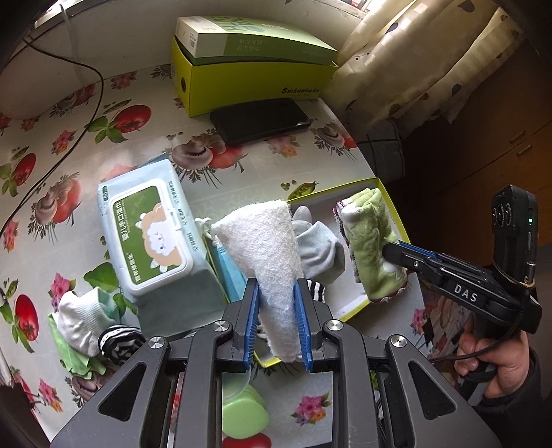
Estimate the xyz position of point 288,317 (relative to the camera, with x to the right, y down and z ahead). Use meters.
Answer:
(0.008, 0.049, 0.114)

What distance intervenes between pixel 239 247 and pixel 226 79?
0.27 meters

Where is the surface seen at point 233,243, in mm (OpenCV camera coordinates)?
(-23, 7, 118)

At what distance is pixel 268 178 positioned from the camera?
0.940 feet

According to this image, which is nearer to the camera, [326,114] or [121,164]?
[121,164]

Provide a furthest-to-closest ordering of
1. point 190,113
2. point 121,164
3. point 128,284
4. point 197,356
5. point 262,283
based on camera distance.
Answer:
point 190,113 > point 121,164 > point 128,284 > point 262,283 > point 197,356

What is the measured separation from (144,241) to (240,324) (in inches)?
4.84

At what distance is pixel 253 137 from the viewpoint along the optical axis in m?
0.29

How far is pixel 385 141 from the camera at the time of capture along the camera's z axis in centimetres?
62.9

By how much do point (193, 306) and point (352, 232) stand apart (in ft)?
0.53

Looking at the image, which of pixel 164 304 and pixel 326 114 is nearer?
pixel 164 304

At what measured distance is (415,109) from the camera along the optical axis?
57.9 centimetres

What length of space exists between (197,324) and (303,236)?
0.14 m

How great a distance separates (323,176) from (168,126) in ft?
0.83

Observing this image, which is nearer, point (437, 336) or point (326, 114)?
point (326, 114)

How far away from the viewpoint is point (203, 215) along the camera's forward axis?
0.801 ft

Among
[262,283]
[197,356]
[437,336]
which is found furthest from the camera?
[437,336]

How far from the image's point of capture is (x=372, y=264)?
0.19 m

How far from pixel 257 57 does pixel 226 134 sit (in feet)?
0.42

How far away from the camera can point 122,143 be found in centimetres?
23.3

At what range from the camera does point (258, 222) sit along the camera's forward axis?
0.382 feet

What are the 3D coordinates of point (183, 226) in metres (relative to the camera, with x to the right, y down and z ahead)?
(-0.079, -0.004, 0.172)

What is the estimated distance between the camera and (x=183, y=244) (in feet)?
0.54
